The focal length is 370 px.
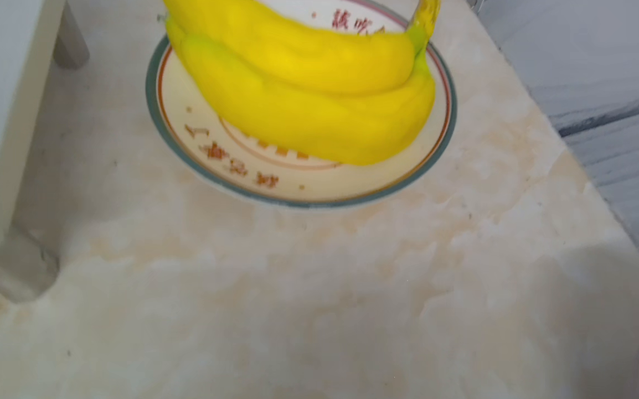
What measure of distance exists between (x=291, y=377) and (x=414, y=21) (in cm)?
19.1

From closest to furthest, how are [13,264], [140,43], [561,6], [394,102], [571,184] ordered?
[13,264] < [394,102] < [571,184] < [140,43] < [561,6]

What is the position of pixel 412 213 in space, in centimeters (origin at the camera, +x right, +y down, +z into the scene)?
(5.4, 0.8, 21.3)

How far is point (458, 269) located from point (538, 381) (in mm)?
59

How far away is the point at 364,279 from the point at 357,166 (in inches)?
2.23

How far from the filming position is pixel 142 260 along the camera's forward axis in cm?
18.6

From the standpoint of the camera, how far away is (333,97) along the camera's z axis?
184 millimetres

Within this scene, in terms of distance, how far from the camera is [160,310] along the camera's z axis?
17.6 cm

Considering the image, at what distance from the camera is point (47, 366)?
16.2 cm

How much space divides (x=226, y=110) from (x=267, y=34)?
0.039m

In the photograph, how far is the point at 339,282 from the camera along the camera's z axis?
0.189 meters

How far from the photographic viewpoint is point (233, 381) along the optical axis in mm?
163

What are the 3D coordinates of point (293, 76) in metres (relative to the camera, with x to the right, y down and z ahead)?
(-0.012, -0.056, 0.180)

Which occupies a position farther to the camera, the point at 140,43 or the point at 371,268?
the point at 140,43

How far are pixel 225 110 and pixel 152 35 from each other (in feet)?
0.442

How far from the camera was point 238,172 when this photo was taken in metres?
0.195

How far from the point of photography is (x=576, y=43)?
306 mm

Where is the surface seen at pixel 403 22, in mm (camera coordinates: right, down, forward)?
(64, -124, 276)

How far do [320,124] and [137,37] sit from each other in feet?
0.567

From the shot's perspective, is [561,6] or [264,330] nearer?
[264,330]

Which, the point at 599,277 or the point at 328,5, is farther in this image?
the point at 328,5

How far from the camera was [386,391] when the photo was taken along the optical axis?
166 millimetres

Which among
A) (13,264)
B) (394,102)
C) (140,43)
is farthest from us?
(140,43)
